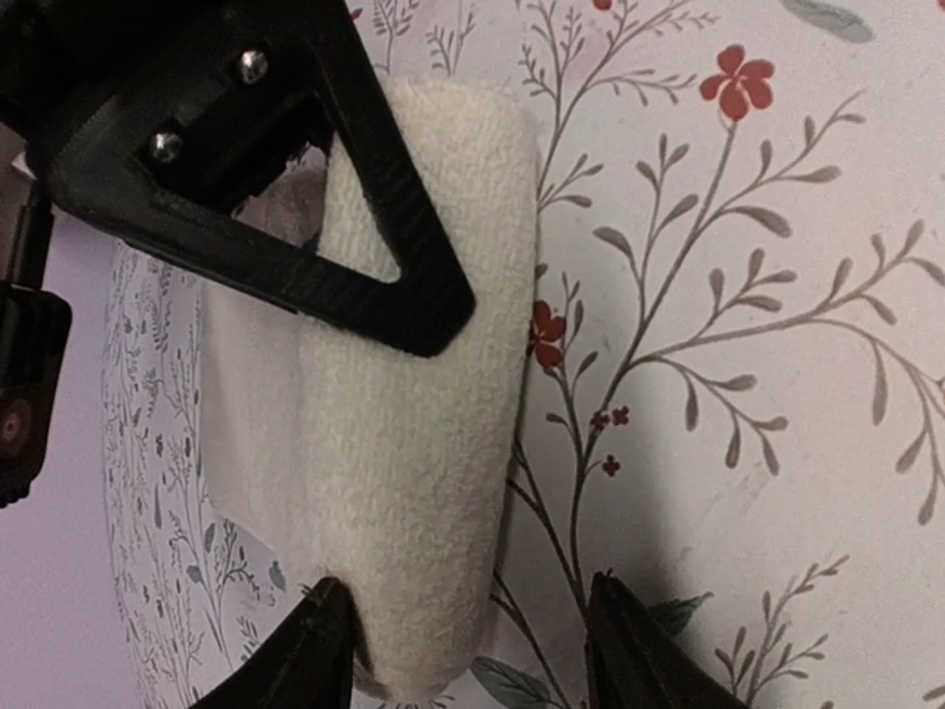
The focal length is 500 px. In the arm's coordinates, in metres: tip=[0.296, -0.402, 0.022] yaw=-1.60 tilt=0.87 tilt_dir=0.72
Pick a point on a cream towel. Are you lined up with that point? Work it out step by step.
Cream towel: at (356, 451)
Where the gripper would land, going straight down: (472, 601)
Gap right in the image ~ -0.011 m
Gap up in the image ~ 0.032 m
Image right, in the arm's axes = (cos(yaw), sin(yaw)) = (cos(-1.60), sin(-1.60)) = (-0.029, -1.000)
Image up, in the arm's axes = (-sin(yaw), cos(yaw)) = (1.000, -0.029)
Move = gap right * image right + gap up * image up = -0.011 * (-0.029, -1.000) + 0.032 * (1.000, -0.029) = (0.032, 0.010) m
Goal = tip + move = (0.296, -0.402) + (0.032, 0.010) = (0.328, -0.392) m
Distance to move = sqrt(0.032**2 + 0.010**2) = 0.034 m
Lined up (within 0.02 m)? 0.034 >= 0.02, so no
